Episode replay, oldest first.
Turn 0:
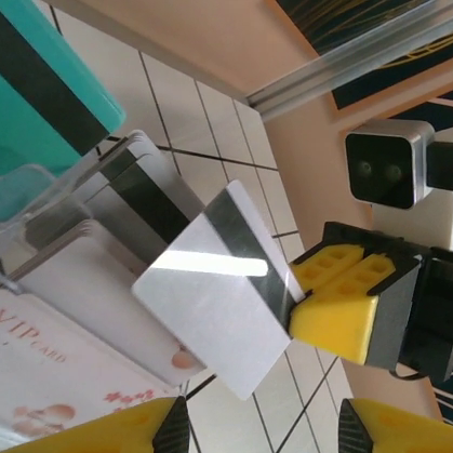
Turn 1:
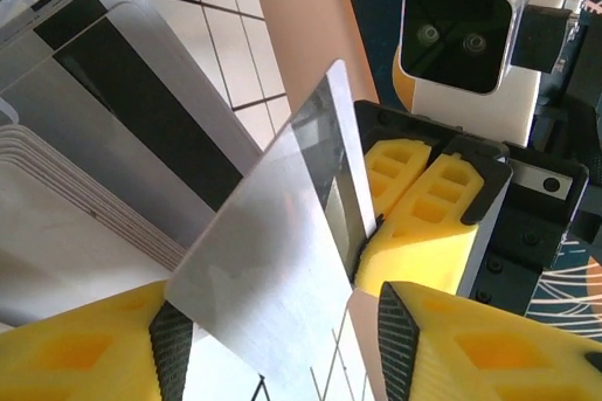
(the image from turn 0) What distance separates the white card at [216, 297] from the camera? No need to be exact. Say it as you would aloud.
Sixteen centimetres.

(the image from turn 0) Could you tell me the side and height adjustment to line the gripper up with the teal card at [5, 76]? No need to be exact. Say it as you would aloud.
Seven centimetres to the left / seven centimetres up.

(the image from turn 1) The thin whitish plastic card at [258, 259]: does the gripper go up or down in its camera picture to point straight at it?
Up.

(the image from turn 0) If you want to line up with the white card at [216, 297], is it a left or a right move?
Left.

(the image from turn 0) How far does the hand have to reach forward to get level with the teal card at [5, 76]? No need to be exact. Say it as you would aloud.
Six centimetres.

